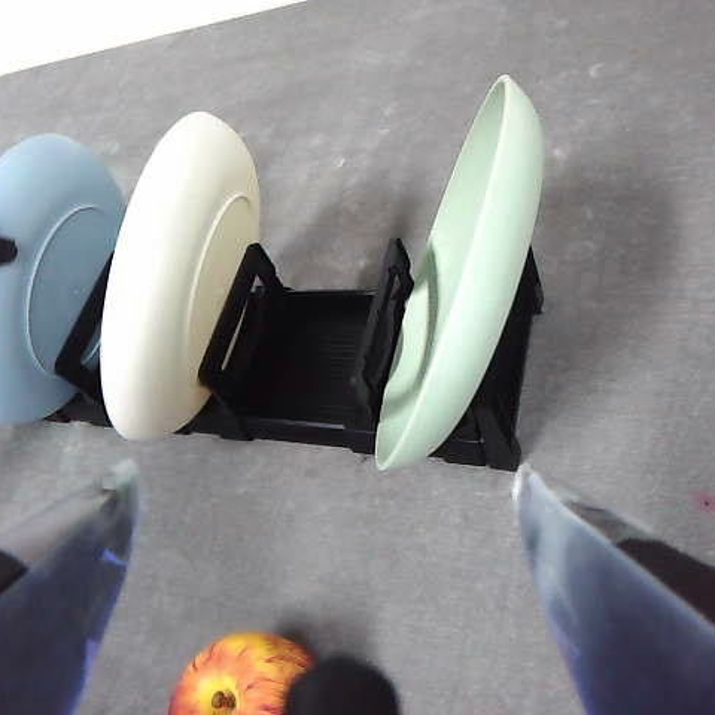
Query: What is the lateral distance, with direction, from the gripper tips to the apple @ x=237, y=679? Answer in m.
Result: 0.042 meters left
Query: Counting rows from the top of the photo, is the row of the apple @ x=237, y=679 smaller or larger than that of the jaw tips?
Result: Larger
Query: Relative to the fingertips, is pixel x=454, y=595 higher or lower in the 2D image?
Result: Lower
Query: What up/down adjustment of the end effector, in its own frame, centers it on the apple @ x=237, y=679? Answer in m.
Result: 0.175 meters down
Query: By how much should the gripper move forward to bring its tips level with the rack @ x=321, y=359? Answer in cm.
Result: ~31.8 centimeters
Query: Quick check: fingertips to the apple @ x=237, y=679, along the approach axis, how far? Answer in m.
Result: ~0.116 meters
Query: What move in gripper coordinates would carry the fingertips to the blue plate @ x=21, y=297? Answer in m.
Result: 0.183 meters left; 0.041 meters down; 0.272 meters forward
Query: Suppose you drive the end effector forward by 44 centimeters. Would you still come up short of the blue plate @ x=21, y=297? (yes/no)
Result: No
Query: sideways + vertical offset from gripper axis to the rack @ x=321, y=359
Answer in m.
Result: 0.006 meters left; 0.099 meters down
